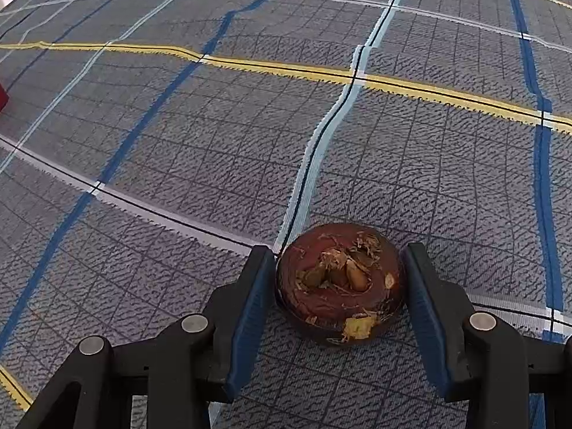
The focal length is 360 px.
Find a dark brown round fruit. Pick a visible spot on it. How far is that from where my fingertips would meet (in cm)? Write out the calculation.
Where the fingertips would meet: pixel (337, 261), depth ≈ 12.9 cm
Dark brown round fruit: pixel (341, 275), depth ≈ 10.4 cm
Ahead = object depth - fingertip depth = 10.4 - 12.9 = -2.5 cm
Right of the fingertips ≈ 0.1 cm
Down from the fingertips ≈ -0.3 cm
Total distance = sqrt(ahead^2 + right^2 + down^2) = sqrt((-2.5)^2 + 0.1^2 + (-0.3)^2) = 2.5 cm
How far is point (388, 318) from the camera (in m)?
0.102
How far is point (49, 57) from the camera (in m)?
0.249
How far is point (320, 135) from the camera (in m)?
0.171
